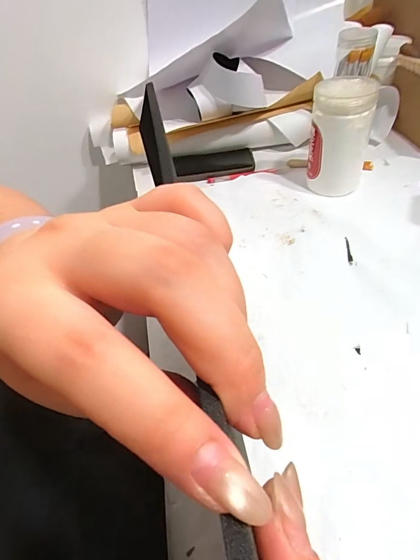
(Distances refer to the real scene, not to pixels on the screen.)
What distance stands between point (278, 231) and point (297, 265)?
0.070 metres

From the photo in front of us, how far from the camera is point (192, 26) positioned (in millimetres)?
787

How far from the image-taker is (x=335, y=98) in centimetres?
46.9

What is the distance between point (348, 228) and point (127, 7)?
614 millimetres

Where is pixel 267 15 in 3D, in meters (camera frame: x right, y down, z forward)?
(0.093, -0.428, 0.582)

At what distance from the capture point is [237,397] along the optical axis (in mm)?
93

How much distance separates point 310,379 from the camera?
1.158ft

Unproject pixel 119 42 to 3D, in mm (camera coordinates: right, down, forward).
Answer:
(-208, -544, 825)

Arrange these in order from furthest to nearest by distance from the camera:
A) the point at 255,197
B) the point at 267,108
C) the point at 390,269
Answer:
1. the point at 267,108
2. the point at 255,197
3. the point at 390,269

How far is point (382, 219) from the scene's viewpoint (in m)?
0.502

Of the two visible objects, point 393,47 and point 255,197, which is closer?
point 255,197

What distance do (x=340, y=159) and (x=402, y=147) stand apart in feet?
0.630

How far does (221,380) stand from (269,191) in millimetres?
517

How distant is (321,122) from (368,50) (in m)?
0.153

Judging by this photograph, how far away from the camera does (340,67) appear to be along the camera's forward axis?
57.4 cm

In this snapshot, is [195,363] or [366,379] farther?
[366,379]

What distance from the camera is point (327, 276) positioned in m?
0.446

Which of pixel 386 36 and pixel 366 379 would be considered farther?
pixel 386 36

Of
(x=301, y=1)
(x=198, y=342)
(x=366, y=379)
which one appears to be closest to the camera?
(x=198, y=342)

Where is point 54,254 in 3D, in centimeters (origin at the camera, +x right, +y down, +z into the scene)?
(-4.7, -0.8, 10.8)

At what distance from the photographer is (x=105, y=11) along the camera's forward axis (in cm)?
75.3

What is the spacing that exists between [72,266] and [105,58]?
3.239 feet

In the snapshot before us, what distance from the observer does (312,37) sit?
2.109ft
